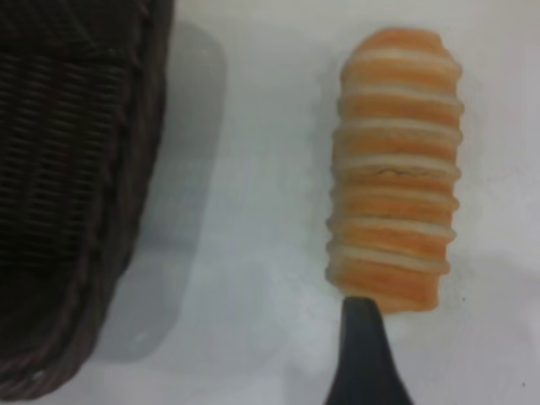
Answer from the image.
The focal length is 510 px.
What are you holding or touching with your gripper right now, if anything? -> I don't appear to be holding anything.
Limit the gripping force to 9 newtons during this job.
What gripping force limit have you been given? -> 9 newtons
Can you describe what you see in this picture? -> A golden-brown bread roll with pale ridges lies on a white surface, with a dark woven basket on the left and a dark gripper finger at the bottom edge.
Grasp planning: width of the bread at x=395, y=168? Roughly is fine. -> 63 millimeters.
